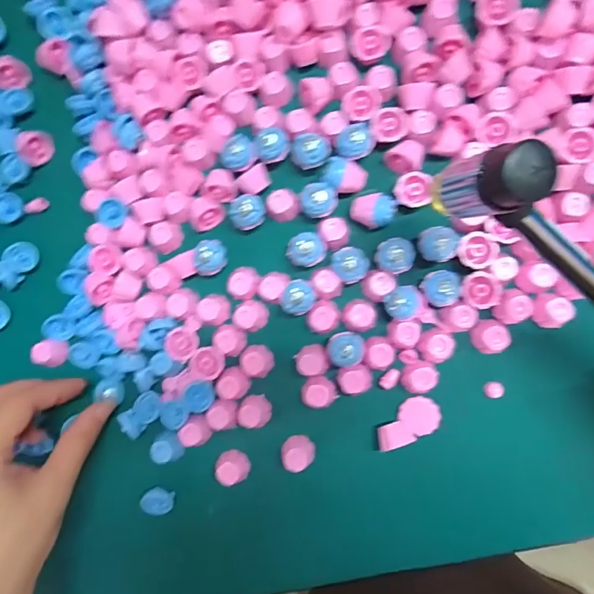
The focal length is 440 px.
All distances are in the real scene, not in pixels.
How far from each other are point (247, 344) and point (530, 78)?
0.229m

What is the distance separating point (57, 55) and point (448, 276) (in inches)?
11.36

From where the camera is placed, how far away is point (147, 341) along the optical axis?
0.907 ft

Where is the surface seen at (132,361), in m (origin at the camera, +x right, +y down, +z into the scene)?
(-0.102, 0.040, 0.273)

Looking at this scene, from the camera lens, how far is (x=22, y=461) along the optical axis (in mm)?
238

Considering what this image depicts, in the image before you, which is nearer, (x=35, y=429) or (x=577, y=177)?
(x=577, y=177)

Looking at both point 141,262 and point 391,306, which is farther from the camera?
point 141,262

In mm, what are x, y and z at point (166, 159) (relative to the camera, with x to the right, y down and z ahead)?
(-82, -86, 276)

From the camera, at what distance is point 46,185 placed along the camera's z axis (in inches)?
12.07

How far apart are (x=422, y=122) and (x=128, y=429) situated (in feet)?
0.857

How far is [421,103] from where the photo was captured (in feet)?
0.865

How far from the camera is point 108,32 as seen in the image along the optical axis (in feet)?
0.907

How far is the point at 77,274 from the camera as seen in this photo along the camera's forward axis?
28.9cm

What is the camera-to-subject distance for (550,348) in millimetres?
262

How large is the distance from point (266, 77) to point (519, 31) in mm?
149

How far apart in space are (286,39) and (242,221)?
0.114m

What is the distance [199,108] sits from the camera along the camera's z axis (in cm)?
27.8

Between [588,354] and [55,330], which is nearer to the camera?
[588,354]

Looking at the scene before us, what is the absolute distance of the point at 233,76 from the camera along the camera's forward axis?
275mm

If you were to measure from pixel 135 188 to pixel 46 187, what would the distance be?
0.075 meters

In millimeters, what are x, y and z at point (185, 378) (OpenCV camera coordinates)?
(-73, 53, 288)
